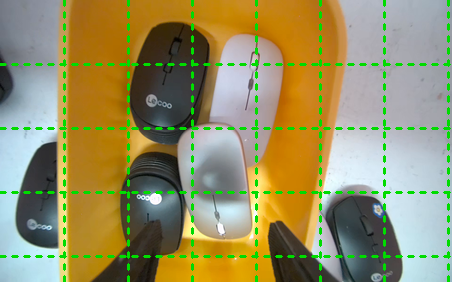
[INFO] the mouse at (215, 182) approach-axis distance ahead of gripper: 4.1 centimetres
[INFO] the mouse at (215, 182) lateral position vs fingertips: Left: 0.5 centimetres
